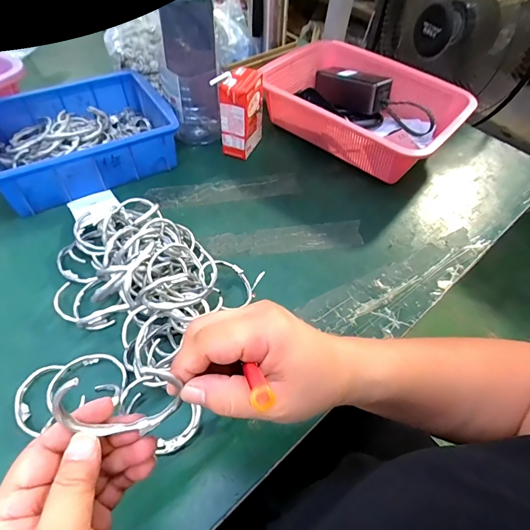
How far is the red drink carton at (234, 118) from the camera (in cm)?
52.9
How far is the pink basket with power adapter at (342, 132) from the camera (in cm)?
57.6
